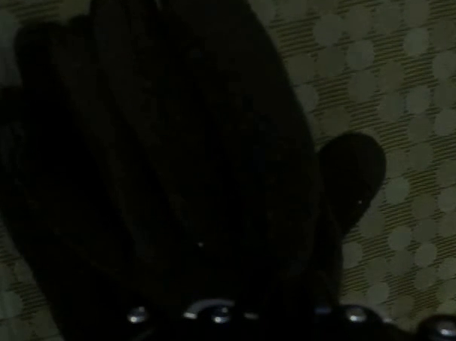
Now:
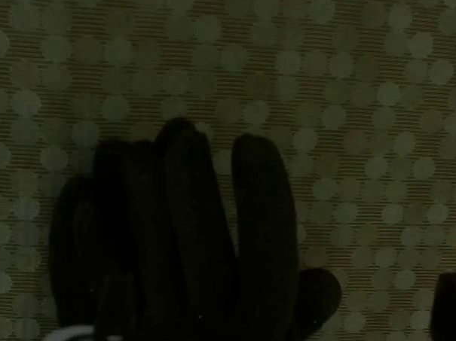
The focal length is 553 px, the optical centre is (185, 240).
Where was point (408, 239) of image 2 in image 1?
[441, 70]
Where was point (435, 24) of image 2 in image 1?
out of view
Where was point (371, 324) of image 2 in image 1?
[416, 187]
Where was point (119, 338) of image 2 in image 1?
on the gripper
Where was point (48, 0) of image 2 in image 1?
out of view
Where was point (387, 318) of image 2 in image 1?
[434, 175]
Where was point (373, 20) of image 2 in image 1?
out of view
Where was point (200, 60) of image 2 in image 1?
out of view
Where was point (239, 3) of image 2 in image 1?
out of view
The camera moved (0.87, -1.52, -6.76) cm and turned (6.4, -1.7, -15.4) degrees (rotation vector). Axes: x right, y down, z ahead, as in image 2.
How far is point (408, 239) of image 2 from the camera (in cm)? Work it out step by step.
Match in image 1: (441, 70)
Lens distortion: small
Corrected for the turn = (441, 70) rotated by (-6.4, 1.7, 15.4) degrees = (483, 208)
Disparity in x = 483 - 408 = 75 px
Pixels from centre = 483 - 185 = 298 px
Depth = (focal length * move right - pixels from centre * move ahead) / disparity = (553 * 0.87 - 298 * (-6.76)) / 75 = (481.11 - (-2014.48)) / 75 = 2495.59 / 75 = 33.3 cm
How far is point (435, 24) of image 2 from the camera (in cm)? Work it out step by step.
Match in image 1: out of view, so can't triangulate
Depth ≈ 30.2 cm
